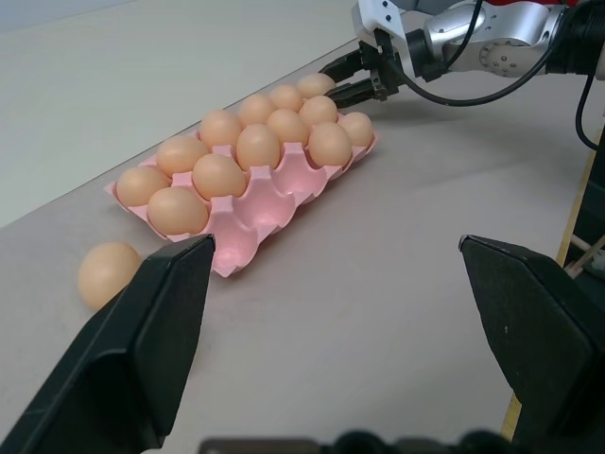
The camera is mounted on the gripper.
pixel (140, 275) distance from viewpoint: 7.4 centimetres
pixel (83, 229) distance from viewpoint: 29.8 centimetres
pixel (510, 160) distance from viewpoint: 39.2 centimetres
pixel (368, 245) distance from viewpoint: 30.4 centimetres
